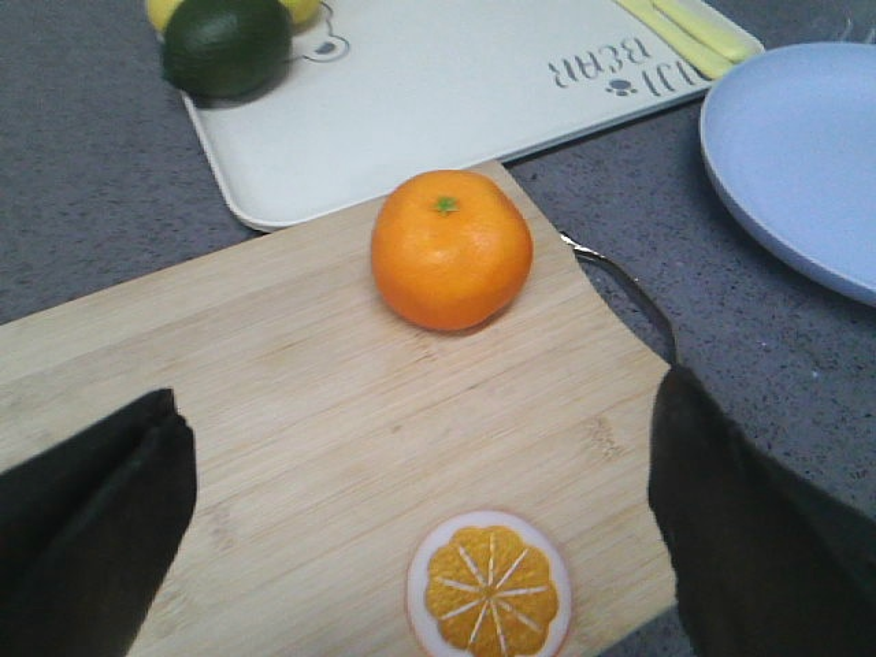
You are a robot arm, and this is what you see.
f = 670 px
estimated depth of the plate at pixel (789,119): 0.429 metres
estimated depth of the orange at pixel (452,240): 0.283 metres
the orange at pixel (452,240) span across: 0.071 metres
